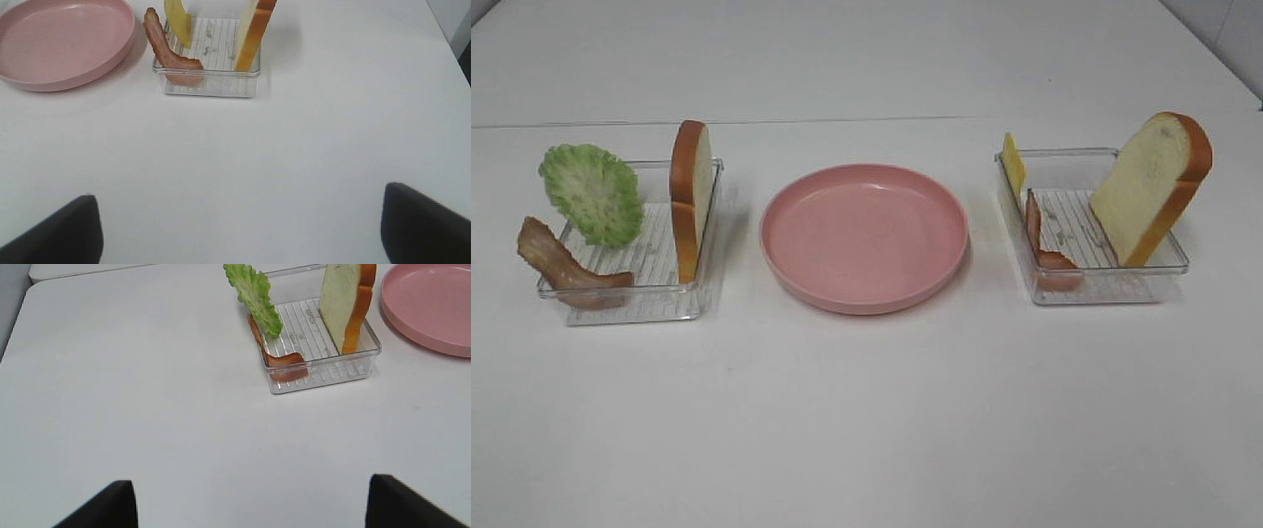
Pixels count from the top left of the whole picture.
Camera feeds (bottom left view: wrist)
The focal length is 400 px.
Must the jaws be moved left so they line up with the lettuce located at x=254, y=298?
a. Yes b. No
b

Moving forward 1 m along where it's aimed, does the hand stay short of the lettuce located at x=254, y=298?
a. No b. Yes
a

